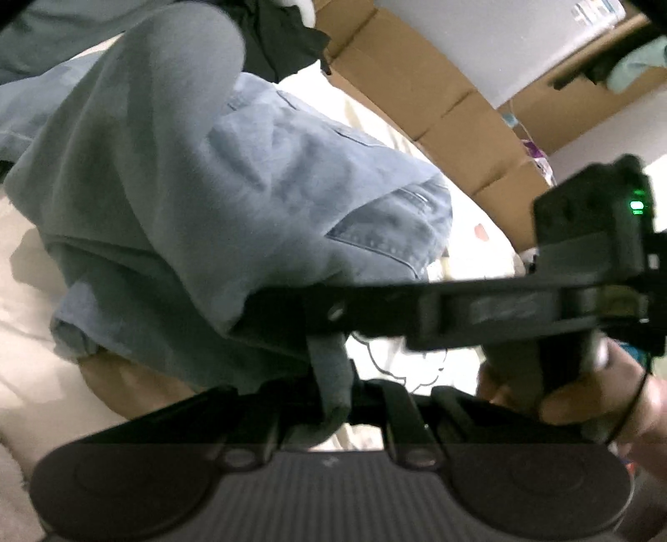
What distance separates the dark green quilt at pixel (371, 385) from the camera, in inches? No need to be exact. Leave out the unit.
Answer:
not found
Do you have the cardboard boxes in sight?
Answer:
yes
